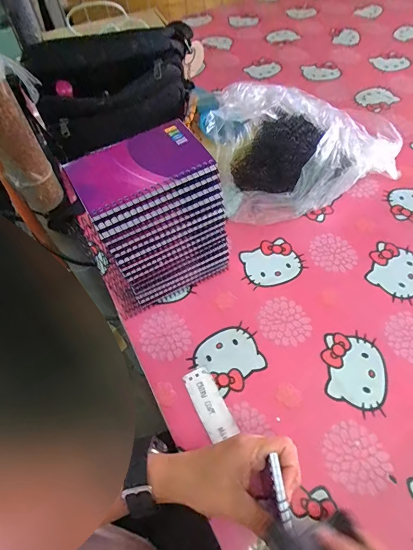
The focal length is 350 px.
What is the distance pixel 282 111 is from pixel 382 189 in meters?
0.212

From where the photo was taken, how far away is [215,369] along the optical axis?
41.3 cm

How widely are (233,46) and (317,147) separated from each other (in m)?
0.465

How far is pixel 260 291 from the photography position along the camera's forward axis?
46.7cm

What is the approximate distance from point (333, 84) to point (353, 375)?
1.993 feet

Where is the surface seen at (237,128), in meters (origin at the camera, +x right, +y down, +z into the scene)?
(0.050, -0.237, 0.565)

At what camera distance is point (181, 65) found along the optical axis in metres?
0.565

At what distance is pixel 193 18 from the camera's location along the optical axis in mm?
909

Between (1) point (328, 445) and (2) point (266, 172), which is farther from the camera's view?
(2) point (266, 172)

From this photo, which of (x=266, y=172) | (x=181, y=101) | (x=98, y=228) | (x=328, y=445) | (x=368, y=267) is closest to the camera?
(x=98, y=228)

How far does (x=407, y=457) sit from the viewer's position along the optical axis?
351 mm

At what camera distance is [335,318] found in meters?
0.437

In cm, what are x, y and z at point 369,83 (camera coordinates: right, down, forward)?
(33.5, -39.5, 71.8)

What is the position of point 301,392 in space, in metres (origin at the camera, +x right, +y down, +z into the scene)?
(0.107, 0.132, 0.393)

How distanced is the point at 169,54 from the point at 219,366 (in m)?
0.474

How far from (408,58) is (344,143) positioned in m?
0.404

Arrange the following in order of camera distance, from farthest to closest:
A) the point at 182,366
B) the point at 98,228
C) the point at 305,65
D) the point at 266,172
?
the point at 305,65 > the point at 266,172 > the point at 182,366 > the point at 98,228

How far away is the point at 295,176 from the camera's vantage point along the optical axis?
1.721 ft

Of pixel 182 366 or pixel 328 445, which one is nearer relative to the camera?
pixel 328 445

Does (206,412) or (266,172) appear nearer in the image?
(206,412)

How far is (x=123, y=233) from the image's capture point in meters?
0.338

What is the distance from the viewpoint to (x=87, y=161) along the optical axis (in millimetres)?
342

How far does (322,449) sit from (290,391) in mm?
64
